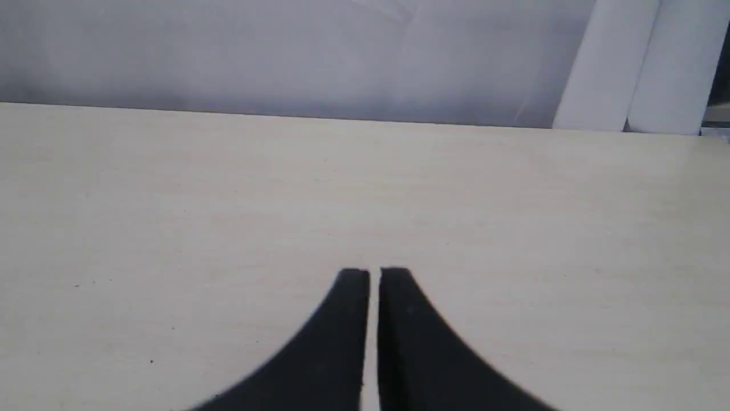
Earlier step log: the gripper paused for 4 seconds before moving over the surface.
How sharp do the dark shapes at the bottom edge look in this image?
Blurry and out of focus
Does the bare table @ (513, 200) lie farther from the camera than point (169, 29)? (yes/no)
No.
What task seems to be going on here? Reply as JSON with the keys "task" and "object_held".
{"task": "unclear; the gripper is over an empty surface", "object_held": null}
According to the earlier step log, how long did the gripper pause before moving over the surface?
The gripper paused for 4 seconds.
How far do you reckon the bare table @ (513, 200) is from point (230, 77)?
Roughly 41.0 centimetres.
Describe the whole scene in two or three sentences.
A pale, light-coloured flat surface fills most of the view, with nothing resting on it apart from a few tiny specks. Two dark, blurry gripper fingers reach in from the bottom edge, close together. Behind the surface is a greyish-lilac backdrop, with lighter upright panels toward the right.
